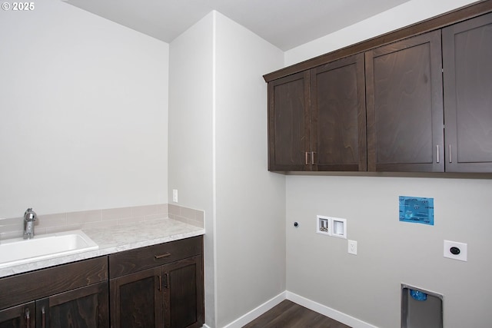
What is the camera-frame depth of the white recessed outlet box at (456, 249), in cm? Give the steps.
Edges: (443, 250), (467, 250)
Physical span across the view ≈ 16.4 cm
Span in the image = 467 − 443 = 24 px
Focal length ≈ 250 px
Depth = focal length × physical span ÷ span in the image = 250 × 16.4 ÷ 24 = 170.8 cm
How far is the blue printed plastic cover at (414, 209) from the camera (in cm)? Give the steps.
Edges: (398, 210), (433, 210)
Physical span across the view ≈ 26.6 cm
Span in the image = 433 − 398 = 35 px
Depth = focal length × physical span ÷ span in the image = 250 × 26.6 ÷ 35 = 190.0 cm
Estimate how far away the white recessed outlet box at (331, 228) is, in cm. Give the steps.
Edges: (316, 224), (346, 228)
Physical span across the view ≈ 28.3 cm
Span in the image = √((346 − 316)² + (228 − 224)²) = 30 px
Depth = focal length × physical span ÷ span in the image = 250 × 28.3 ÷ 30 = 235.8 cm
